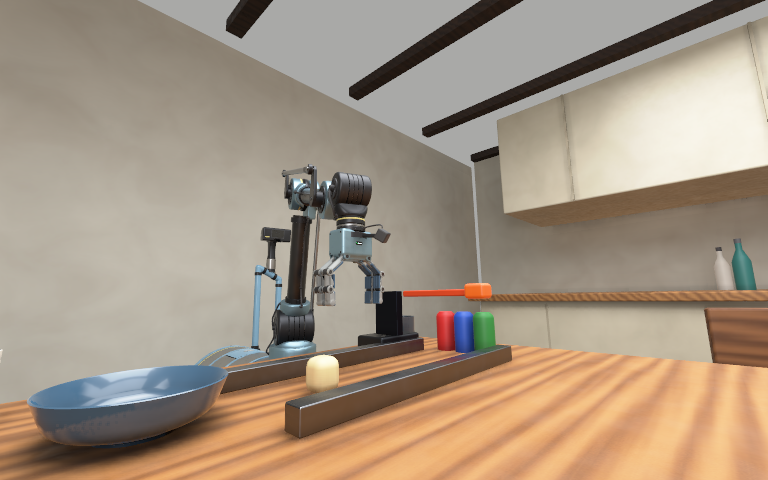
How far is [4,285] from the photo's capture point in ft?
4.918

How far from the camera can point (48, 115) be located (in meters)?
1.673

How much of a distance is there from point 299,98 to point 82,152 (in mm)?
1536

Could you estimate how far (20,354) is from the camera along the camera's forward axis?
59.37 inches

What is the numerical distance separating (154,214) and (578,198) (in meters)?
3.012

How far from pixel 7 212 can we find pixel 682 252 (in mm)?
4646

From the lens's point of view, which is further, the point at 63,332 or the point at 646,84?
the point at 646,84

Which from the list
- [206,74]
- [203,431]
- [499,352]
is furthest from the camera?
[206,74]

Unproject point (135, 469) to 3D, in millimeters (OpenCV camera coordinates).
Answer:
(-240, 221, 325)

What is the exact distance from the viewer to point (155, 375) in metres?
0.508

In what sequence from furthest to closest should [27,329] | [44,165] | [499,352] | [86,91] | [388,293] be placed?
1. [86,91]
2. [44,165]
3. [27,329]
4. [388,293]
5. [499,352]

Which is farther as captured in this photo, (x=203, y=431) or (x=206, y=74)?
(x=206, y=74)

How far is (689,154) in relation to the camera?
2.287 meters

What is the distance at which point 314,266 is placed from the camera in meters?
1.364

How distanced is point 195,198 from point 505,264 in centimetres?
340.8

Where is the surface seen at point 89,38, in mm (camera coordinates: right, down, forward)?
(-1598, -1094, 1829)

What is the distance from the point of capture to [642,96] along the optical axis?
250.4 centimetres

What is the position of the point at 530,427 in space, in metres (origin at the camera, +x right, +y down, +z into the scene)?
(0.177, 0.226, 0.406)

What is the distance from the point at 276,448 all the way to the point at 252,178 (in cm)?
230.3

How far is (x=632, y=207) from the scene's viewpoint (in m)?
3.004

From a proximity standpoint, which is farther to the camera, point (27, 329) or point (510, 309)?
point (510, 309)

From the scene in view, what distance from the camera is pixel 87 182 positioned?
1.749m

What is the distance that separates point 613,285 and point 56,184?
4317 mm
